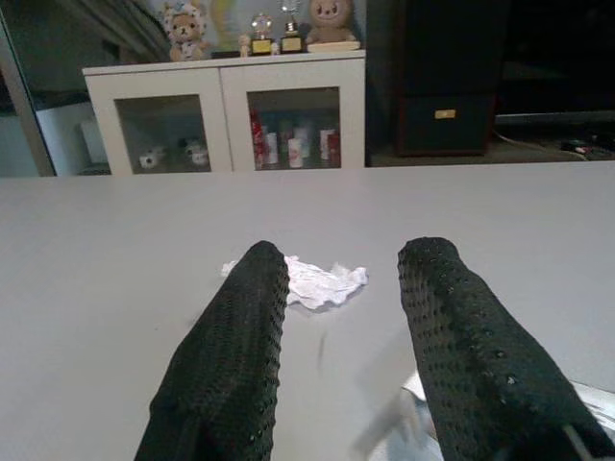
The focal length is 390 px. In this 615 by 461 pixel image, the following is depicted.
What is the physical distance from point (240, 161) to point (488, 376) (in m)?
1.038

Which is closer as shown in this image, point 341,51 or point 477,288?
point 477,288

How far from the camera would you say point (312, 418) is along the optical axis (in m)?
0.206

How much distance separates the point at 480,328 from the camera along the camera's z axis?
6.3 cm

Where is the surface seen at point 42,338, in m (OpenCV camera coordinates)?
(-0.192, 0.075, 0.279)

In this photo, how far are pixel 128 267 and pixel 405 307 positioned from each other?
0.334m

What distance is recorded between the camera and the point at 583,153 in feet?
3.318

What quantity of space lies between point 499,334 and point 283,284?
49 mm

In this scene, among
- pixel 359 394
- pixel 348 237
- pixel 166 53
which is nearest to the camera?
pixel 359 394

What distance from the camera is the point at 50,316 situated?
304mm

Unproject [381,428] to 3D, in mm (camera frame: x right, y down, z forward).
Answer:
(35, 98, 197)

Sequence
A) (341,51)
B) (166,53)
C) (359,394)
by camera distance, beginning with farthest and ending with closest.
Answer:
(166,53) > (341,51) > (359,394)

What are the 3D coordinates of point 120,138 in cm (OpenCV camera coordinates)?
(-51.3, -25.5, 104.8)

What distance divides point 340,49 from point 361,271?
2.652ft

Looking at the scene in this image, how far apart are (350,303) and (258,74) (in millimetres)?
803

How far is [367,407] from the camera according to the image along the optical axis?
210 mm

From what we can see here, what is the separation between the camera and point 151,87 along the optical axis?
3.213ft

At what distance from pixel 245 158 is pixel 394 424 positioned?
3.033ft

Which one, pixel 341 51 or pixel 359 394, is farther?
pixel 341 51

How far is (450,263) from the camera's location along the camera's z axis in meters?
0.079

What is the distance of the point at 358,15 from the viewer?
1.185m

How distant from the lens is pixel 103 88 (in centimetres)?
98.7

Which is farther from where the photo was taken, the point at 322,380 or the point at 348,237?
the point at 348,237
